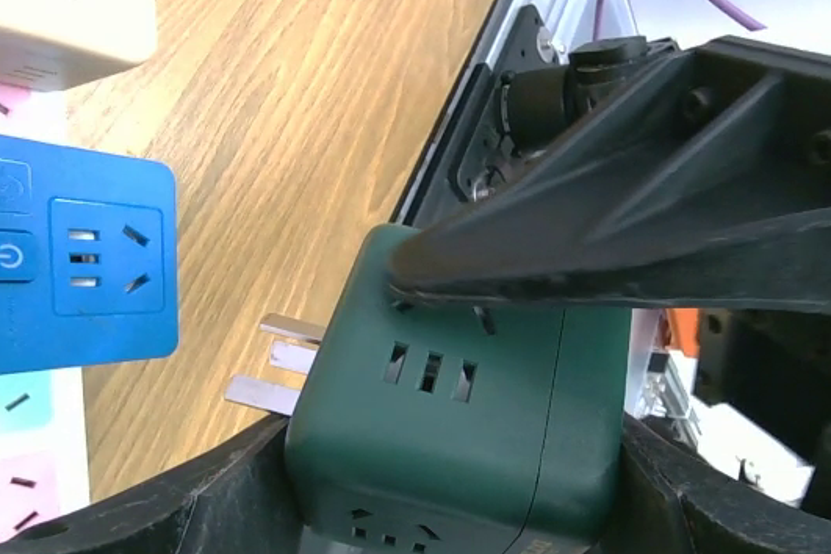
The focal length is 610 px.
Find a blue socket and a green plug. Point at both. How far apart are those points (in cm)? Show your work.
Blue socket: at (72, 257), depth ≈ 16.4 cm
Green plug: at (442, 429), depth ≈ 10.3 cm
Offset in the image plane ≈ 11.0 cm
Depth offset = 16.4 - 10.3 = 6.1 cm
Straight-line distance = √(offset in the image plane² + depth offset²) = √(11.0² + 6.1²) = 12.6 cm
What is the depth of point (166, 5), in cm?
26.6
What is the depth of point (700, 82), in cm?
12.4
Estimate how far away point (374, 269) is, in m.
0.12
